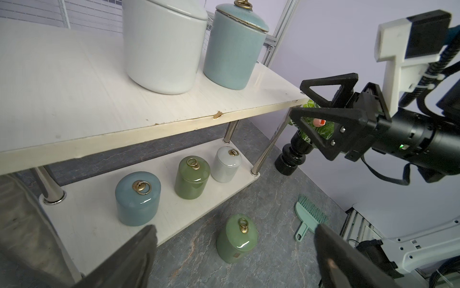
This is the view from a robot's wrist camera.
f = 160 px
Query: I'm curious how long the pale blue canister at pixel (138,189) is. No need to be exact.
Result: 10 cm
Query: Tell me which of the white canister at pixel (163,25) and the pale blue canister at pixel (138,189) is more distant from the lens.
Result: The pale blue canister
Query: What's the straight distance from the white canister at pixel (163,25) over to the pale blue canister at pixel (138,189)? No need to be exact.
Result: 26 cm
